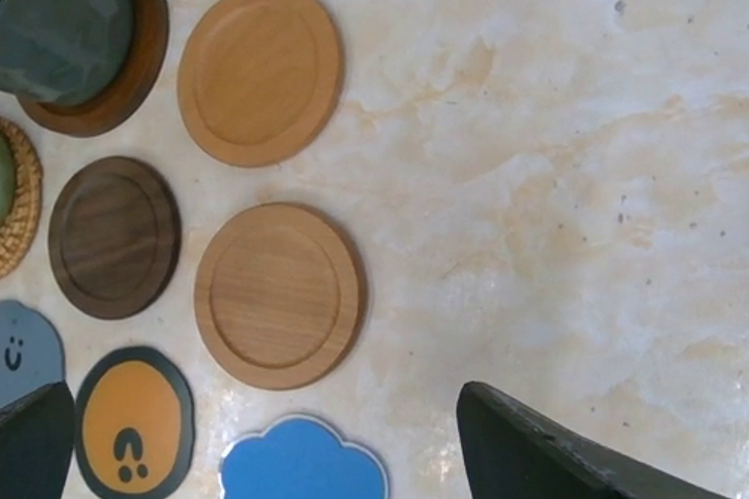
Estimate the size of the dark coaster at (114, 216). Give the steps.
Physical size ~ 8.9 cm
Opposite edges: (114, 156), (114, 319)
Size in pixels = 319 - 156 = 163 px
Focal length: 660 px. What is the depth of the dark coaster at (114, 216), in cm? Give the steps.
Distance from the camera = focal length * physical size / size in pixels = 660 * 8.9 / 163 = 36.0 cm
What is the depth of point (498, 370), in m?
0.277
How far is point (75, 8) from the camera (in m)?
0.306
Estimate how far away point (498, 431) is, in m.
0.123
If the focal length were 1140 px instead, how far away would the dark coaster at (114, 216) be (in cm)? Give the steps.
Distance from the camera = focal length * physical size / size in pixels = 1140 * 8.9 / 163 = 62.2 cm
